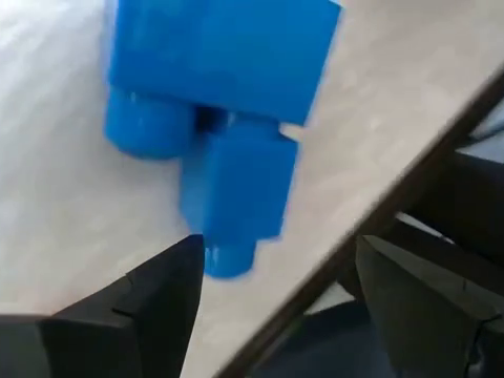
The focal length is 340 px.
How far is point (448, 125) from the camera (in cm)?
20.4
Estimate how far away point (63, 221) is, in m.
0.124
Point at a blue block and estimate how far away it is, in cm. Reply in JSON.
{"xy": [228, 54], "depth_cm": 9.3}
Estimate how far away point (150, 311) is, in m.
0.066
